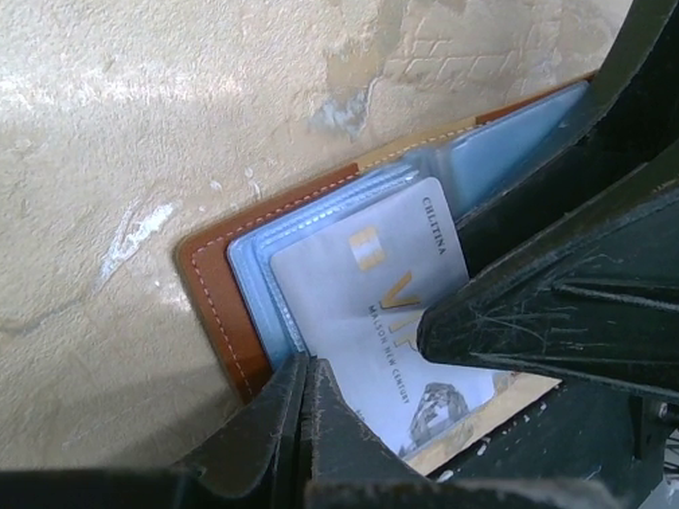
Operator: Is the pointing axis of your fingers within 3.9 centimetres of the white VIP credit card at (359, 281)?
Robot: yes
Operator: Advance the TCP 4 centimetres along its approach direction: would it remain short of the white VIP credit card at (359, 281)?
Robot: no
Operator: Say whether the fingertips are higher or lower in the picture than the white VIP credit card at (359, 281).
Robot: lower
